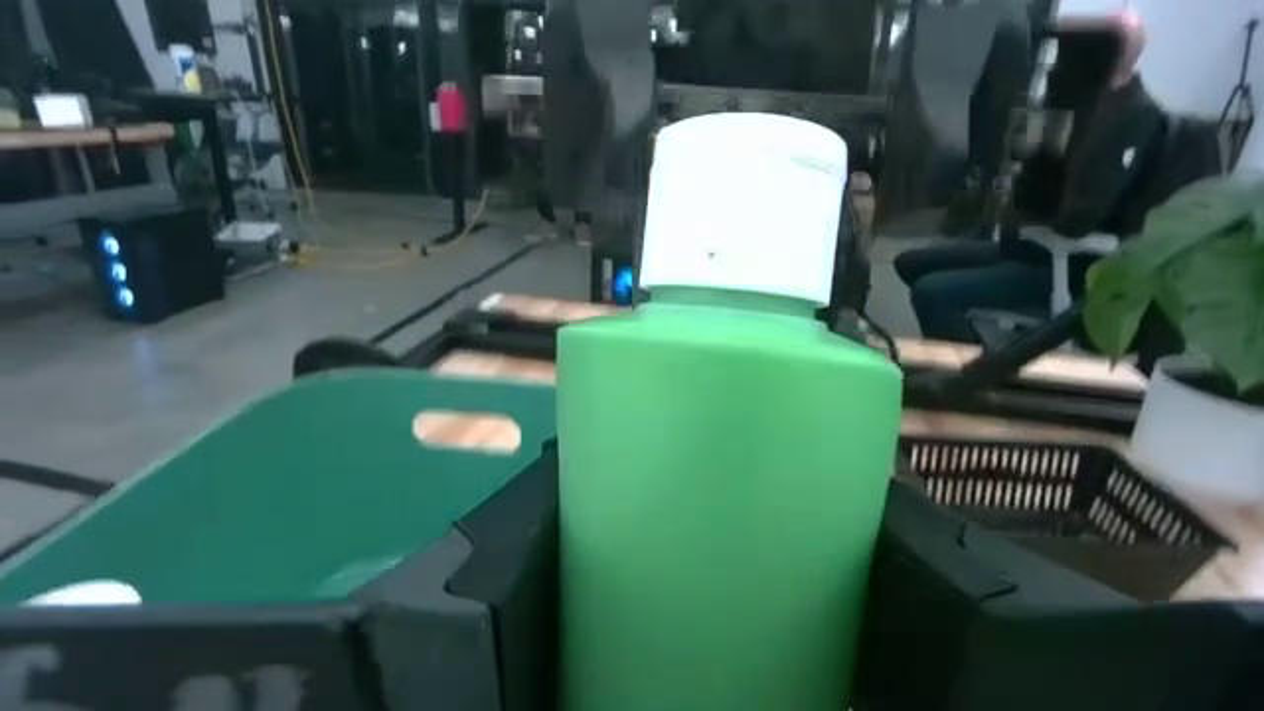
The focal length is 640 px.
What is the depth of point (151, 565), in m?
0.259
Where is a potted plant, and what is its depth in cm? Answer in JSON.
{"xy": [1187, 267], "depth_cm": 39.3}
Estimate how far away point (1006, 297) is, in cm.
190.8
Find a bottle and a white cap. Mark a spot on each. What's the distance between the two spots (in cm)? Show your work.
Bottle: at (731, 407), depth ≈ 6.9 cm
White cap: at (747, 174), depth ≈ 7.9 cm
Gap in the image plane ≈ 2.8 cm
Depth gap = 7.9 - 6.9 = 1.0 cm
Straight-line distance = √(gap in the image plane² + depth gap²) = √(2.8² + 1.0²) = 3.0 cm
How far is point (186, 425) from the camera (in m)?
2.179
